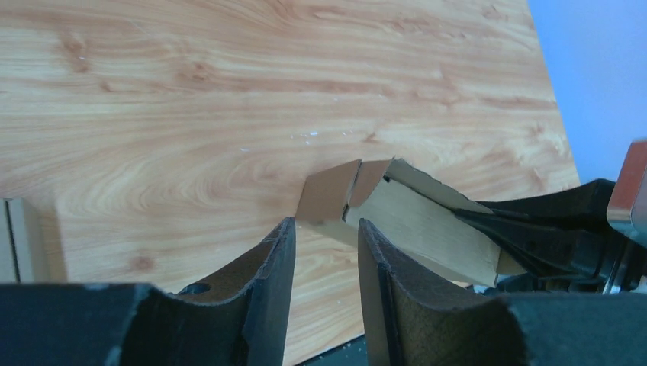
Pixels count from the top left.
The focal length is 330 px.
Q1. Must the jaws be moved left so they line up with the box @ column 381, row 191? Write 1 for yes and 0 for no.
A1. 0

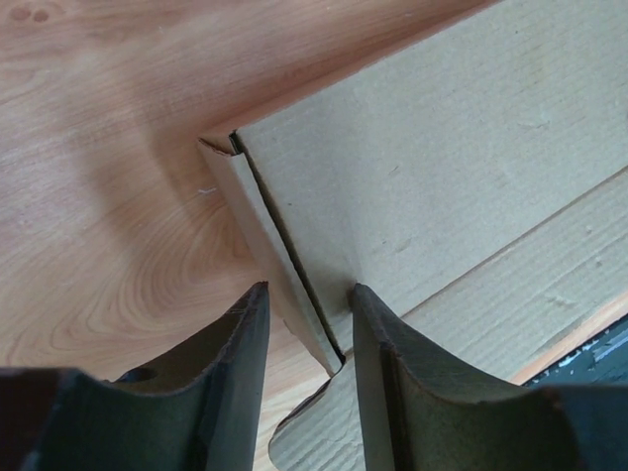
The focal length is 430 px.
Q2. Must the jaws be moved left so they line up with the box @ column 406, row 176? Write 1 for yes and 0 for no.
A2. 0

